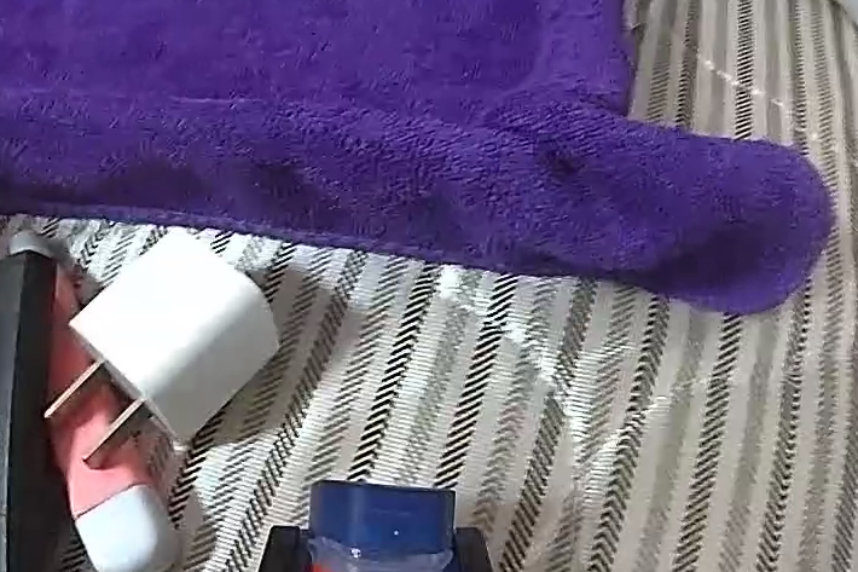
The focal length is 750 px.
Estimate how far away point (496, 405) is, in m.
0.139
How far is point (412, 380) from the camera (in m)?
0.143
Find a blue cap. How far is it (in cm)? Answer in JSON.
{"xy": [370, 518], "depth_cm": 10.2}
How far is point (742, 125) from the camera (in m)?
0.165
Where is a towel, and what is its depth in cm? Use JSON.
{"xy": [175, 38], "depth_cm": 19.0}
